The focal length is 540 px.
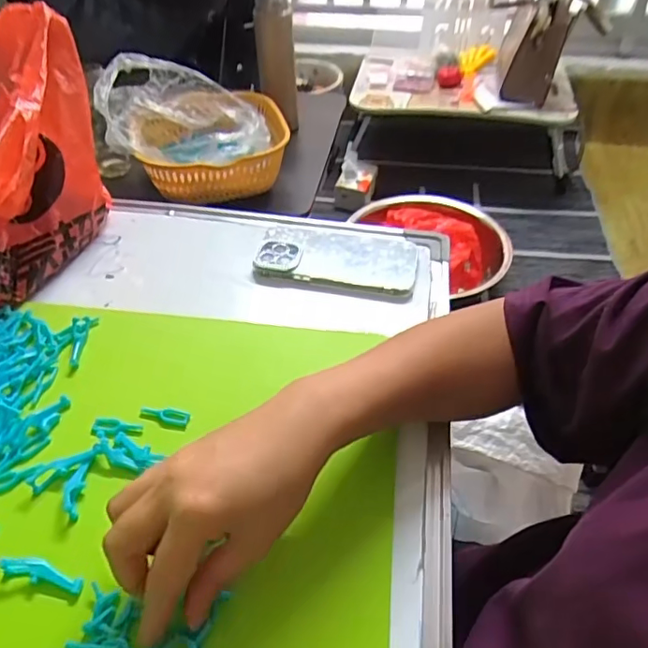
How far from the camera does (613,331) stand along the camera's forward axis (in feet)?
1.11

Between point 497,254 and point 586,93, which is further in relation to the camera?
point 586,93

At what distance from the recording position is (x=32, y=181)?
48.6 centimetres

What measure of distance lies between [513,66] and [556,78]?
149mm

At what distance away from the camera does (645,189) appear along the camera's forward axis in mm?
1484

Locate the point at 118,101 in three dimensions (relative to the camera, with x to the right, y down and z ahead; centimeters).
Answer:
(-29.0, -31.4, 76.8)

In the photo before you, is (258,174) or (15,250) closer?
(15,250)

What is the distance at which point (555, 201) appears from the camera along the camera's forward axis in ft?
4.76

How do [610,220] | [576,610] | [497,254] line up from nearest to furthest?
[576,610] → [497,254] → [610,220]

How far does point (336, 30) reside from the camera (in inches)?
61.13

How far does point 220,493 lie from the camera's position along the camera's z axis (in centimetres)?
28.1

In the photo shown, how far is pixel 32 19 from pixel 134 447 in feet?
1.34

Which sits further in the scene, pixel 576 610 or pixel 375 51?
pixel 375 51

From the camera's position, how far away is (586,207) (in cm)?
142.1

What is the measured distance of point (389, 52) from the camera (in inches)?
57.36

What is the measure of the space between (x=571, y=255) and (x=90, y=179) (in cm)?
112.9

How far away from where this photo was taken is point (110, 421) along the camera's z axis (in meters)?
0.41

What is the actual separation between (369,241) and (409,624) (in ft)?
1.23

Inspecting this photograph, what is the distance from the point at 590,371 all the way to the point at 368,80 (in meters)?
1.29

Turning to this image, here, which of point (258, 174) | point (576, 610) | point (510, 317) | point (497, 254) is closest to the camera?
point (576, 610)

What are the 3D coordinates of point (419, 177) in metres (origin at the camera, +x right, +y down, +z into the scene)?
(0.277, -0.428, 1.590)

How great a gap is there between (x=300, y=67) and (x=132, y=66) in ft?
2.77

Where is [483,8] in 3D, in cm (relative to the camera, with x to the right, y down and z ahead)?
(45.2, -89.2, 154.2)
